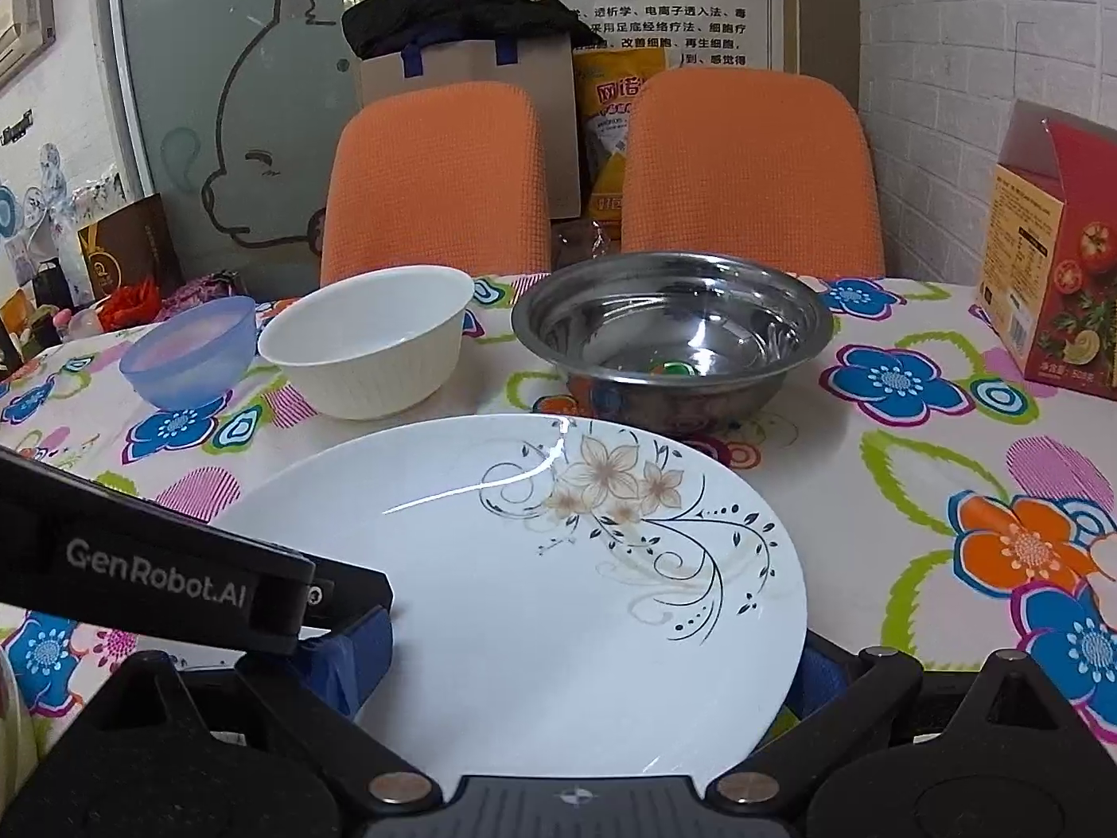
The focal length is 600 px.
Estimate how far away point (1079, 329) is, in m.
0.24
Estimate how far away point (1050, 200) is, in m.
0.22
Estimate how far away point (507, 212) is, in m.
0.74
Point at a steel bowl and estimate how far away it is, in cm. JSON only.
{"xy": [671, 333], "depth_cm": 28.7}
